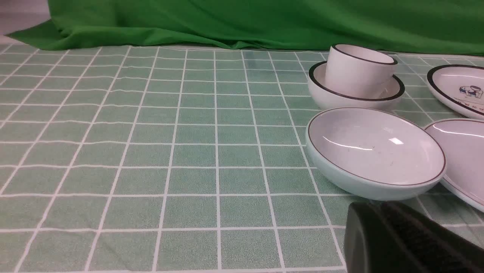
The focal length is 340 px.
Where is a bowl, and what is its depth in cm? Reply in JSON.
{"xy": [377, 156], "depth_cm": 37.1}
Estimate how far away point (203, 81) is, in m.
0.50
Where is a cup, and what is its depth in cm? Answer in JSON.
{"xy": [360, 67], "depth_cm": 37.7}
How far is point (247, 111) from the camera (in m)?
0.44
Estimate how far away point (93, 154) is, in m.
0.35
